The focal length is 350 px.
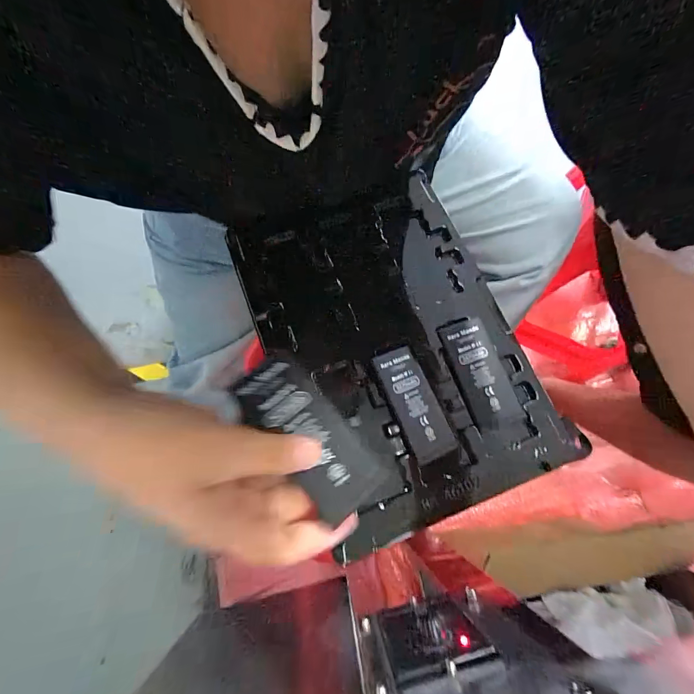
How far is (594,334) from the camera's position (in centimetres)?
101.2

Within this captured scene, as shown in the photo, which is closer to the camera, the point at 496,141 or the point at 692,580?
the point at 496,141

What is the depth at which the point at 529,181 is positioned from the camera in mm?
456

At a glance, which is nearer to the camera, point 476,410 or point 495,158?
point 476,410

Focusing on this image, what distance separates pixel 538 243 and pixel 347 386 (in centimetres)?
35.1

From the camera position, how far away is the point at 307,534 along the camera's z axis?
0.186m

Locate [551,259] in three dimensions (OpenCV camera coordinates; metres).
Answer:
(0.280, -0.119, 0.481)

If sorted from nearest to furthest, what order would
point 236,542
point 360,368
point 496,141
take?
point 236,542 < point 360,368 < point 496,141

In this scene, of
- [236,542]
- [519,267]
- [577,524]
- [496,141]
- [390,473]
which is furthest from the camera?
[577,524]

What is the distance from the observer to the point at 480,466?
30.6 cm

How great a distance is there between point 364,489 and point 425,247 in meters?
0.247

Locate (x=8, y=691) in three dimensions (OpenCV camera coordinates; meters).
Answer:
(-0.777, 0.792, 0.810)

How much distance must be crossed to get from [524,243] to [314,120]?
15.85 inches

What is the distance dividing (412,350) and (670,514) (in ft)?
3.517

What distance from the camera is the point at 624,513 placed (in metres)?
0.789

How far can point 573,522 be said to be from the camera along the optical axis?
30.87 inches

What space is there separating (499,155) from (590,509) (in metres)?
0.788

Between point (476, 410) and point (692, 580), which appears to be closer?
point (476, 410)

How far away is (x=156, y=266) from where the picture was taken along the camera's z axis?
0.505 meters

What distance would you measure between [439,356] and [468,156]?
0.979 feet

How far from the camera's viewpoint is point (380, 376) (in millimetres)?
318

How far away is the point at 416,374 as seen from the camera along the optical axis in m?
0.324

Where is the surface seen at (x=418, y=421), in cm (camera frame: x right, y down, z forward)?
(6.3, 6.5, 31.0)
